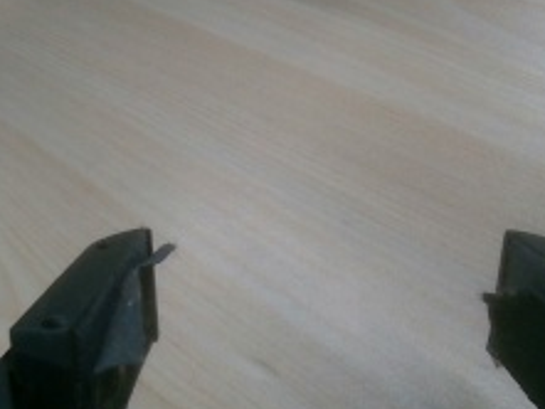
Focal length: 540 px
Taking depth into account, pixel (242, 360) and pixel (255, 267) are 2.9 centimetres apart.
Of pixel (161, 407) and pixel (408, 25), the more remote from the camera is pixel (408, 25).
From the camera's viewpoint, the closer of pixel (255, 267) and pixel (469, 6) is pixel (255, 267).
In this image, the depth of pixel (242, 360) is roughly 14.2 centimetres.
